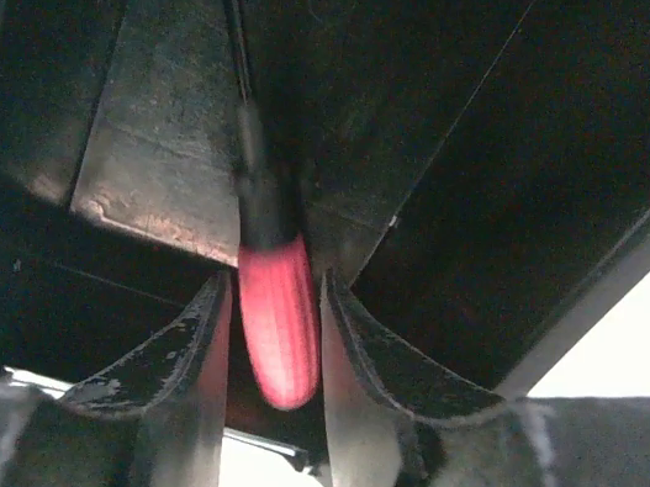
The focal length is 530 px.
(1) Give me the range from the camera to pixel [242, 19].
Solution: 143 millimeters
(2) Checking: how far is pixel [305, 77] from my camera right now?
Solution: 155 millimeters
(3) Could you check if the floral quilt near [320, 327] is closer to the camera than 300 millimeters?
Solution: No floral quilt in view, so I can't say.
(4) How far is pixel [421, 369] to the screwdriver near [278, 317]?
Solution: 77 millimeters
